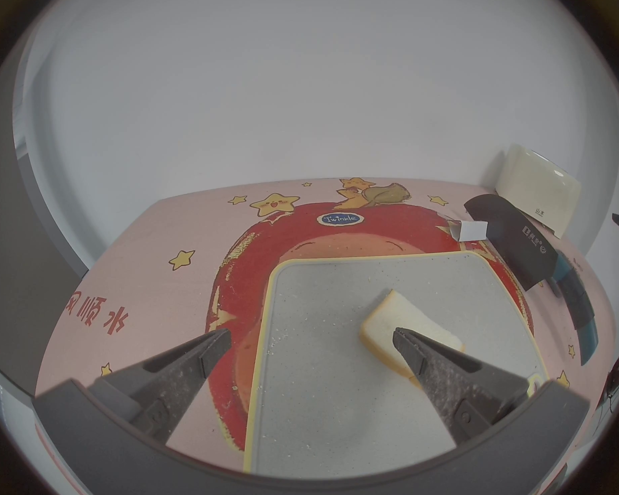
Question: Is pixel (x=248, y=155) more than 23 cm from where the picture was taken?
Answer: yes

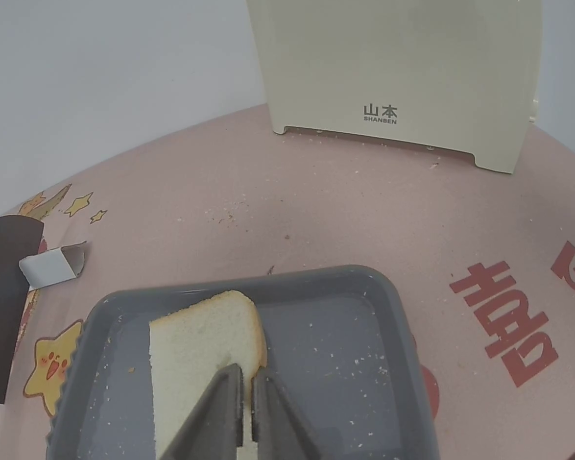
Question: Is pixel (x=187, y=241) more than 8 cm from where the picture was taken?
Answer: yes

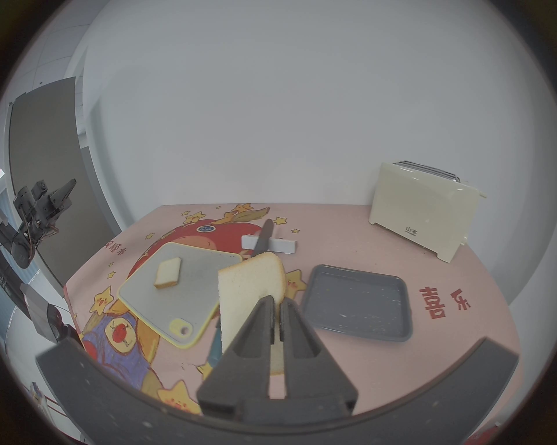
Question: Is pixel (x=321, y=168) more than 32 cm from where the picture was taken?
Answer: yes

